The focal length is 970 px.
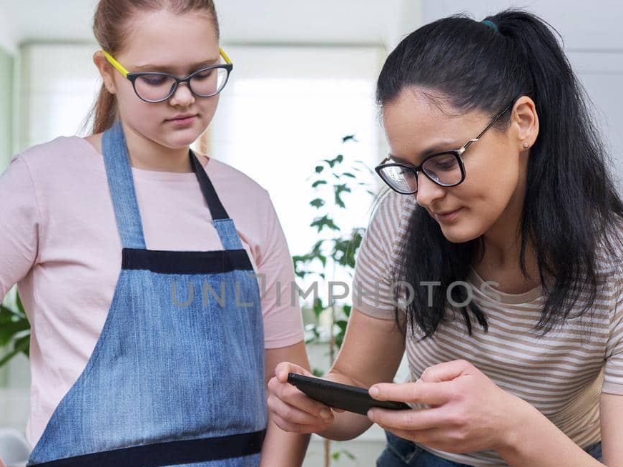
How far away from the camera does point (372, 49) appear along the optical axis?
237 inches

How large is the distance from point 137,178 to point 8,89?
4.97 meters

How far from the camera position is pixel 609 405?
1276 mm

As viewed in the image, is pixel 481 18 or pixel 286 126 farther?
pixel 286 126

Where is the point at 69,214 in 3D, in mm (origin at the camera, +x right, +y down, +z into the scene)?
(-347, -26, 1409)

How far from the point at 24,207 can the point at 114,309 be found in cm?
19

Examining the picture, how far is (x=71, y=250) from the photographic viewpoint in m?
1.39

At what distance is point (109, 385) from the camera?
135 centimetres

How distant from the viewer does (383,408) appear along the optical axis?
111 cm

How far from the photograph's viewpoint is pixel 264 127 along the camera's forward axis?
18.7 ft

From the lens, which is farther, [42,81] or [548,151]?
[42,81]

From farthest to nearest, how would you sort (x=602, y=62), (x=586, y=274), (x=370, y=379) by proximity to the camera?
(x=602, y=62) > (x=370, y=379) > (x=586, y=274)

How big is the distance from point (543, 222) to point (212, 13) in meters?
0.60

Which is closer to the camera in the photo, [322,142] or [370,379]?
[370,379]

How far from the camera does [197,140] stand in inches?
68.9

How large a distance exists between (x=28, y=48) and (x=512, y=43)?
5.35 metres

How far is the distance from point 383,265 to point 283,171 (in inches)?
158

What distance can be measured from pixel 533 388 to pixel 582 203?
29cm

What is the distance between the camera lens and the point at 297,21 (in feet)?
18.9

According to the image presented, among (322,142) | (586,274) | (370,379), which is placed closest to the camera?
(586,274)

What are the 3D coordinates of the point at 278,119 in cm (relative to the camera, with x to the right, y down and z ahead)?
(-19, -67, 574)

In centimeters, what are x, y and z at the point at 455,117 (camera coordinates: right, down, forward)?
(18, -15, 125)

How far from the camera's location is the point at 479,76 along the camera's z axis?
4.20 feet
